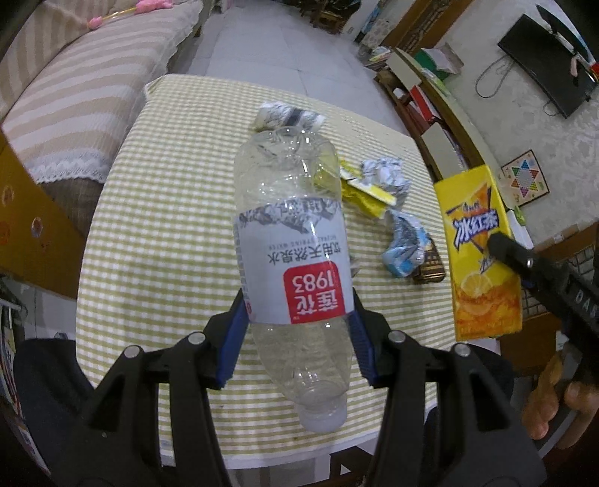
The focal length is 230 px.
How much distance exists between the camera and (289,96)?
35.3cm

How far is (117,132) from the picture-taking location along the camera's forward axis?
11.88 inches

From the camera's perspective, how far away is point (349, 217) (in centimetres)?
28.8

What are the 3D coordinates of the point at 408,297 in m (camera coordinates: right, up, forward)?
(0.148, -0.083, 0.277)

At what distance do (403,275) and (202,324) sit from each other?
23.3 cm

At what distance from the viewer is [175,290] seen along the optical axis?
0.185 metres

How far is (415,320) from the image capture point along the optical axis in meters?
0.268

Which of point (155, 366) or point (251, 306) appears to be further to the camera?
point (251, 306)

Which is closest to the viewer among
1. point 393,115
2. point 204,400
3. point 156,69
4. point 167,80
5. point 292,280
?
point 204,400

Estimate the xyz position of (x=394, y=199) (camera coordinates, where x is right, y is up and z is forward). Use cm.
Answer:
(11.8, 4.4, 26.6)

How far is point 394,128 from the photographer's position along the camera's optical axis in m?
1.347

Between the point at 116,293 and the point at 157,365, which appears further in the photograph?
the point at 116,293

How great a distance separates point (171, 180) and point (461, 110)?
1.812 meters

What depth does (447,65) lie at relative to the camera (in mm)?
1177

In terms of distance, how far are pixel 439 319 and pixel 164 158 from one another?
1.420 feet

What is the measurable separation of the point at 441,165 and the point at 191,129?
4.609 ft

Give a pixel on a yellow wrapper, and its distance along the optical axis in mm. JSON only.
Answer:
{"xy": [367, 191], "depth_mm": 259}

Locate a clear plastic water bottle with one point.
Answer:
(292, 239)

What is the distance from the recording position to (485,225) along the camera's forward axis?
0.129 m

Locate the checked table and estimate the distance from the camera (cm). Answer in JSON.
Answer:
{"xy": [180, 209], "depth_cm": 21.5}
